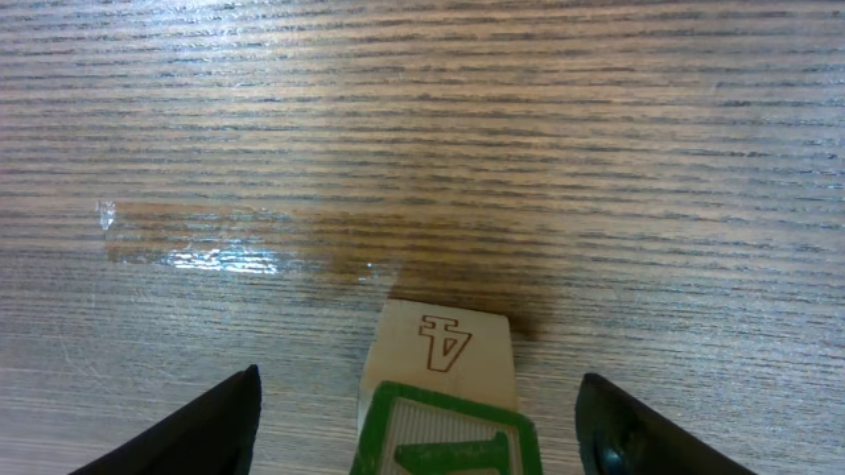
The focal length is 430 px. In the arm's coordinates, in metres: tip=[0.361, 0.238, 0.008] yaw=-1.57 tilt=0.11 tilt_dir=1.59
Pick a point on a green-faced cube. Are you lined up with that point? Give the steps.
Green-faced cube: at (436, 434)
Where the gripper would land: (425, 339)
Offset right in the picture ≈ 0.005 m
Offset up in the picture ≈ 0.007 m (measured in the arm's xy plane; from this camera angle, the point appears below the landing spot)
Picture right, in the arm's axes = (cos(yaw), sin(yaw)) = (cos(-1.57), sin(-1.57)) = (0.001, -1.000)
Picture up, in the arm's axes = (-sin(yaw), cos(yaw)) = (1.000, 0.001)
Move = offset right × picture right + offset up × picture up = 0.005 × (0.001, -1.000) + 0.007 × (1.000, 0.001) = (0.007, -0.005) m
Goal = tip + move = (0.361, 0.238) + (0.007, -0.005) = (0.368, 0.233) m
Length of the move = √(0.007² + (-0.005)²) = 0.009 m
Lined up (within 0.02 m)? 0.009 < 0.02, so yes
